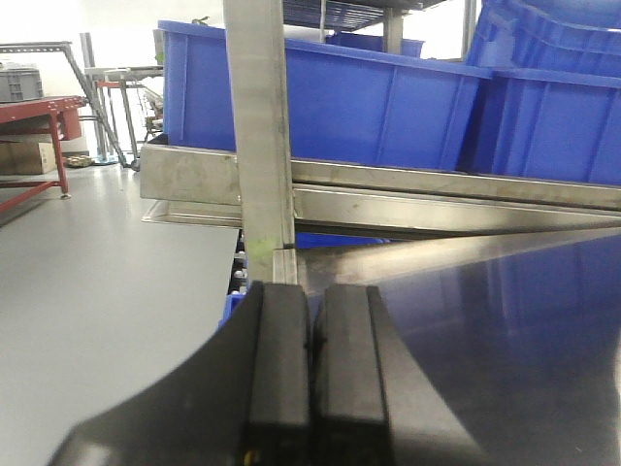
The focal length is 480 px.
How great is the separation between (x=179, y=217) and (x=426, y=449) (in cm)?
60.6

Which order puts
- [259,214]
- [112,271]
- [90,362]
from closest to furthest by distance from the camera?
[259,214], [90,362], [112,271]

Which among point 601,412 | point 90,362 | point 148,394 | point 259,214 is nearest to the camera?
point 148,394

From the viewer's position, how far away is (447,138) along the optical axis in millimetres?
709

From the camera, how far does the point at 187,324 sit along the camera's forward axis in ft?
5.394

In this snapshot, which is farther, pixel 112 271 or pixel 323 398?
pixel 112 271

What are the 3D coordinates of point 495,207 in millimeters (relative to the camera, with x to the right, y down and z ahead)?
(244, -6, 611)

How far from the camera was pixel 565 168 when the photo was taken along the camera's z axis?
67.3 cm

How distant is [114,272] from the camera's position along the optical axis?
6.890 ft

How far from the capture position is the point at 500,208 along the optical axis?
612mm

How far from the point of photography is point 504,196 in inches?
25.36

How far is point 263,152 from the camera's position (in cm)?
55.0

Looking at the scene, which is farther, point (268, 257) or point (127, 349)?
point (127, 349)

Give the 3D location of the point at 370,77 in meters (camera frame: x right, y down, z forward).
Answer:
(0.094, -0.186, 0.663)

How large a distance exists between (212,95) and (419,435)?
2.035 feet

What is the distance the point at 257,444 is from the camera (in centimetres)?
7.1

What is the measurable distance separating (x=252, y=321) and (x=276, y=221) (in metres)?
0.478

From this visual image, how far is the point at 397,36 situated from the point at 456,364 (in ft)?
4.770

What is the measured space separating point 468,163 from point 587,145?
16.3 centimetres

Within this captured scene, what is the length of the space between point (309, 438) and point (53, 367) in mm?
1607

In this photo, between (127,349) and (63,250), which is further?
(63,250)

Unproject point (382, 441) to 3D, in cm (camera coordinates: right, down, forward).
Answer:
(1.2, 3.3, 6.9)

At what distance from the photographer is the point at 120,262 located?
2.211 m
